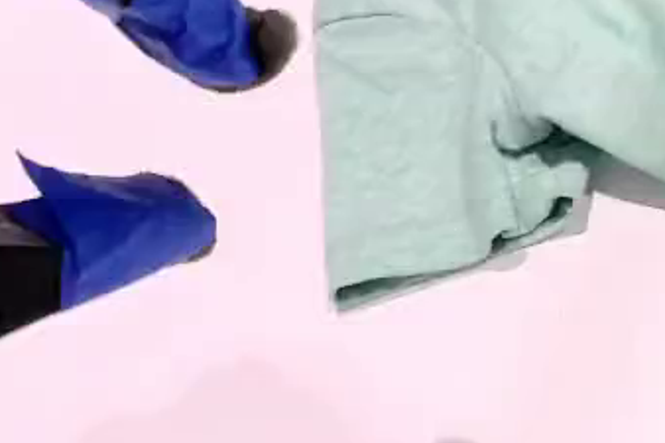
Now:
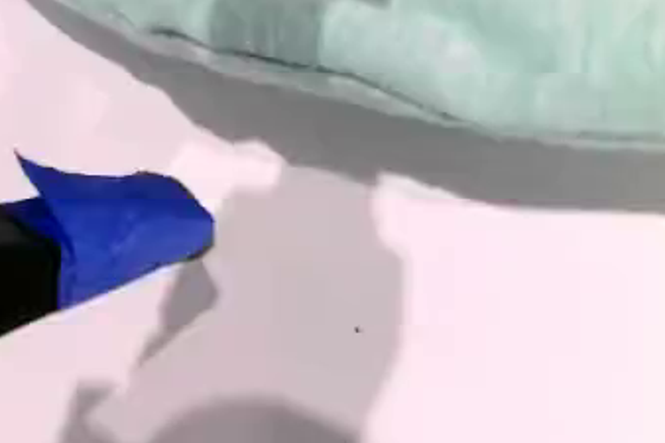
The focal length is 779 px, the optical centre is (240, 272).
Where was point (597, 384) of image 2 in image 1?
out of view
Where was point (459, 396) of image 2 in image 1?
out of view
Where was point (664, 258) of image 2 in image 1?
out of view
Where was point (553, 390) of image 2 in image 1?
out of view
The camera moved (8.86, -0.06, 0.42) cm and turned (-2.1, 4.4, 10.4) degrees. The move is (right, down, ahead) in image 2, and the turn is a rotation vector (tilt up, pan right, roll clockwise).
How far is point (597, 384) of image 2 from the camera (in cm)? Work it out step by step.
Same point in image 1: out of view, so can't triangulate
Depth ~ 8.2 cm
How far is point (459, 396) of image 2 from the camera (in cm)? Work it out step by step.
Same point in image 1: out of view, so can't triangulate
Depth ~ 9.0 cm
